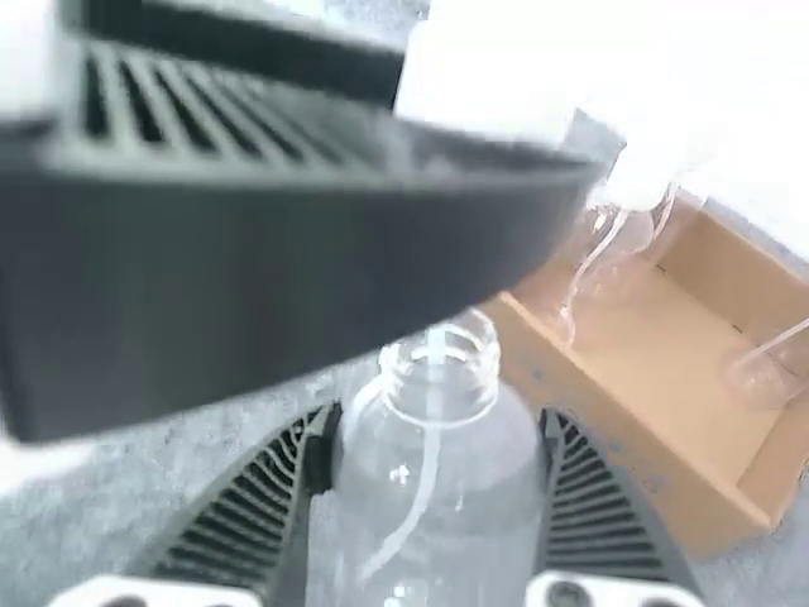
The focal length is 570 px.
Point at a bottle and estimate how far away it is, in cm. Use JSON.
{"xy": [439, 468], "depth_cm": 10.0}
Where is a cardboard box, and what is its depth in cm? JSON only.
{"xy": [645, 385], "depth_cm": 32.2}
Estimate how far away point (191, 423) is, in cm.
26.1
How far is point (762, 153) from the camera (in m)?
0.41
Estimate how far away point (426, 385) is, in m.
0.10
